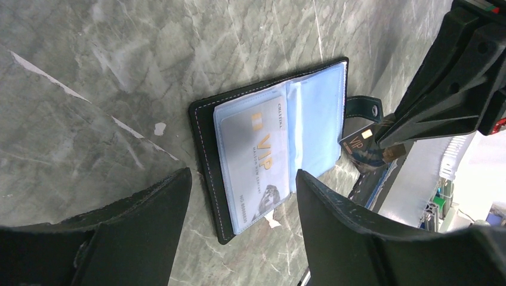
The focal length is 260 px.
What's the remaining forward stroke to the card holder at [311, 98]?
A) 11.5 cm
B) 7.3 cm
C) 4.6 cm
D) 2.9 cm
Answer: B
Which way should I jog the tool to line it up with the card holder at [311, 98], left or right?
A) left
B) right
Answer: B
